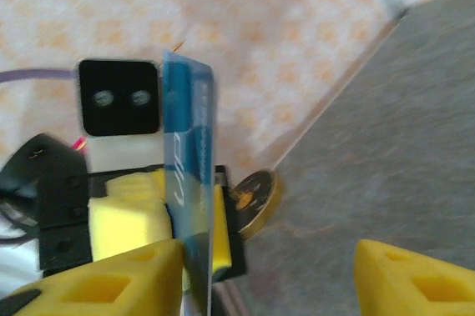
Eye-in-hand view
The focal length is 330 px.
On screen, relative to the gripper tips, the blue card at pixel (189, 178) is higher.
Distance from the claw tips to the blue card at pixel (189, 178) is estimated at 3.4 centimeters.
